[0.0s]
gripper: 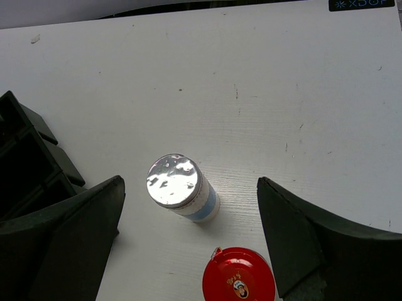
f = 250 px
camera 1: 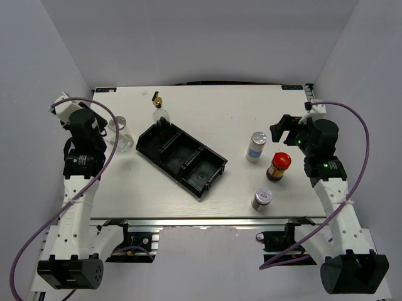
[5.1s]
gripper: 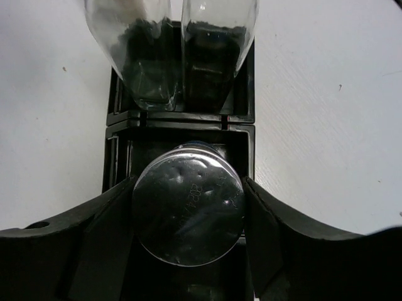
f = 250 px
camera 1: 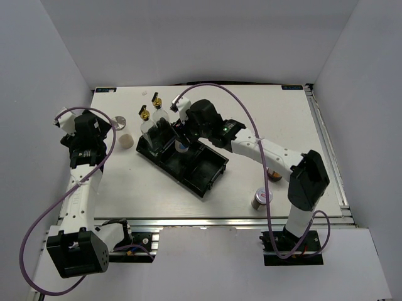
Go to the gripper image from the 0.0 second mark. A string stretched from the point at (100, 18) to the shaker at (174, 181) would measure 610mm.
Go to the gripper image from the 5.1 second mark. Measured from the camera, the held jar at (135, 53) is 197mm away.
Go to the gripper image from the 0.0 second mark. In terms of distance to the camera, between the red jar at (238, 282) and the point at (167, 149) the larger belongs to the point at (167, 149).
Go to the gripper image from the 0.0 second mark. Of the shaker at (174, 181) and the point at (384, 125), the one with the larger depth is the point at (384, 125).
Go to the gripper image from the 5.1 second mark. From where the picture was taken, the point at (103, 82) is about 349mm away.
